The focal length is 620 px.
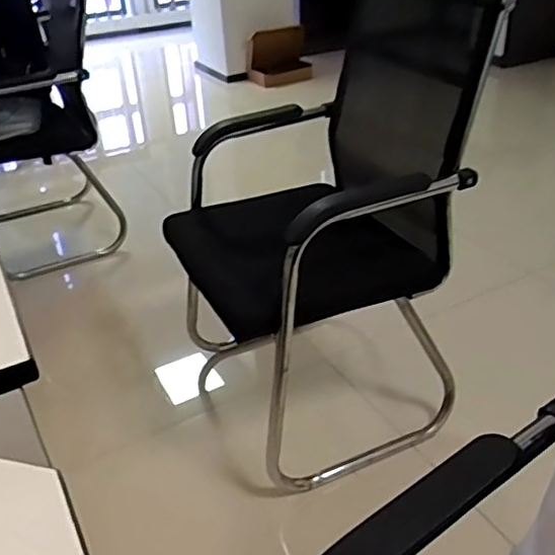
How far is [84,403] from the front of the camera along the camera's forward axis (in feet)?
6.67

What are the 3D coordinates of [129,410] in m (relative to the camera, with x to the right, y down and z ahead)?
(-0.502, 0.451, 2.110)

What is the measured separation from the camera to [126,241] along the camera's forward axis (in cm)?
217.2

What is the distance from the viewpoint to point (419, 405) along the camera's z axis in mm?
1488

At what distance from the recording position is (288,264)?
108.1 cm

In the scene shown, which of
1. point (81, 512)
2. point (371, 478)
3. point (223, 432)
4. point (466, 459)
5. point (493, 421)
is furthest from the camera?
point (493, 421)

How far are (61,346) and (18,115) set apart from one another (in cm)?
73.3

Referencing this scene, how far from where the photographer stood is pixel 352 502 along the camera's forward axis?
1.29 metres

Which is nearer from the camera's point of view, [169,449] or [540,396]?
[169,449]

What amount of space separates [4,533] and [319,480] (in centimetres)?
94.1

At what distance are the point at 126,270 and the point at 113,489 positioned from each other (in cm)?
99.8

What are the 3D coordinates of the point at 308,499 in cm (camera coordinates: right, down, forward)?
(6.4, 45.9, 128.4)

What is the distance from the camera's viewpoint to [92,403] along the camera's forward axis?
2049mm

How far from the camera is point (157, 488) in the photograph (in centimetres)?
132.2

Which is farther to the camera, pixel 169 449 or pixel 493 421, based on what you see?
pixel 493 421

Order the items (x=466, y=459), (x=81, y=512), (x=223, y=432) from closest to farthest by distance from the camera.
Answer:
(x=466, y=459)
(x=81, y=512)
(x=223, y=432)

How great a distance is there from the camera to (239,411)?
1647 millimetres

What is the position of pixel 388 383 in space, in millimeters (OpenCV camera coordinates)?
(276, 263, 1540)

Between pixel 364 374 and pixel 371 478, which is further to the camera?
pixel 364 374

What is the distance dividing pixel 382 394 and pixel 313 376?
0.582ft

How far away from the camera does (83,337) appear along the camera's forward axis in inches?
81.15

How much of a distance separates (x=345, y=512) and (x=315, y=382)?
351 millimetres

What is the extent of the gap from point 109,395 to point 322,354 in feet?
2.76
